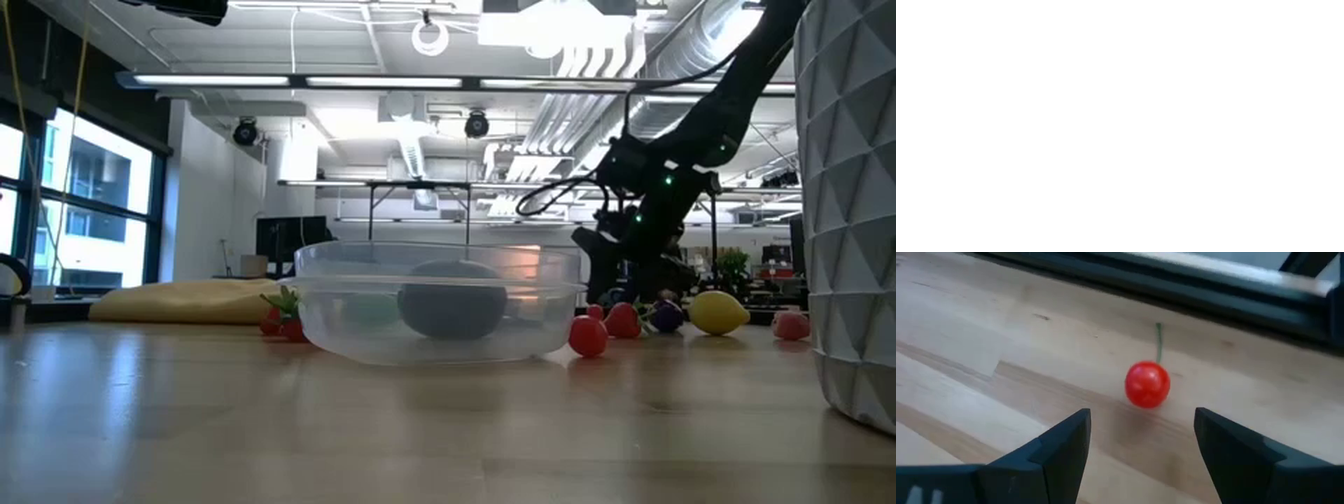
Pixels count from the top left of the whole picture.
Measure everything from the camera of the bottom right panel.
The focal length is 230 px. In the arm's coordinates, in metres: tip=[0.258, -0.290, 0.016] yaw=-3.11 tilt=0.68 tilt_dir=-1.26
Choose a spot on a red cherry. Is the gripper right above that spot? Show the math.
Red cherry: pixel (1147, 383)
Going straight down, the gripper lands at: (1151, 423)
Gap right in the picture ≈ 0.001 m
Gap up in the picture ≈ 0.018 m
Picture right, in the arm's axes = (cos(yaw), sin(yaw)) = (cos(-3.11), sin(-3.11)) = (-1.000, -0.032)
Picture up, in the arm's axes = (-sin(yaw), cos(yaw)) = (0.032, -1.000)
Move = gap right × picture right + gap up × picture up = 0.001 × (-1.000, -0.032) + 0.018 × (0.032, -1.000) = (0.000, -0.018) m
Target = tip + move = (0.258, -0.290) + (0.000, -0.018) = (0.258, -0.308) m
Distance to move = √(0.000² + (-0.018)²) = 0.018 m
Lined up (within 0.02 m)? 0.018 < 0.02, so yes
